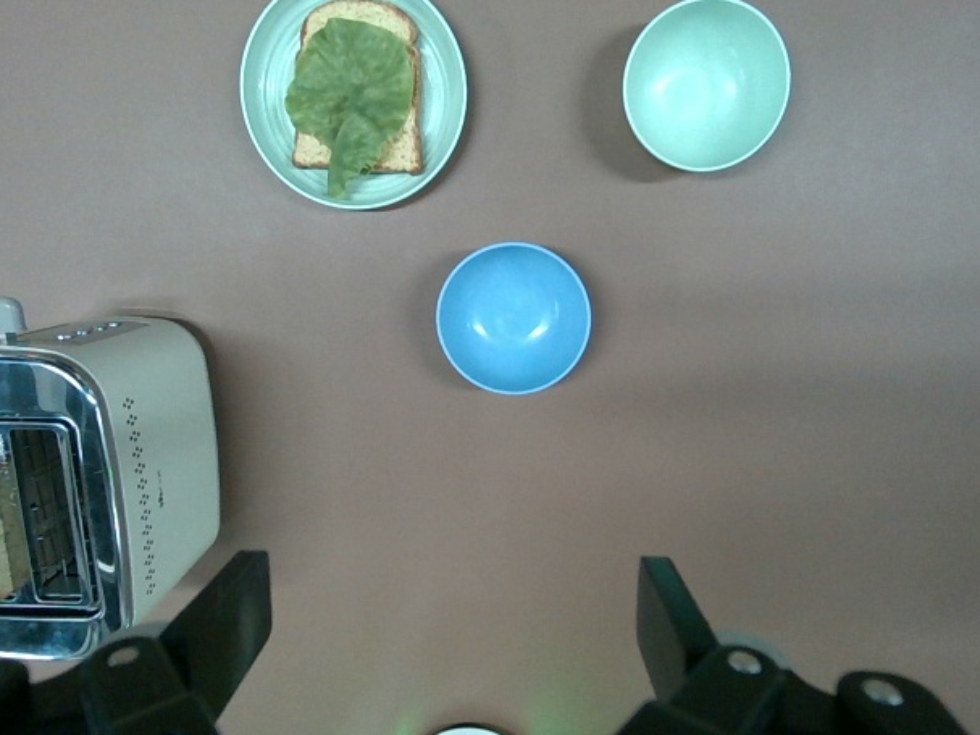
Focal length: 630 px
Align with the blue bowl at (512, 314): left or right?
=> Right, as far as I can tell.
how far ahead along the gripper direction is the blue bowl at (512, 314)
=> 440mm in the pointing direction.
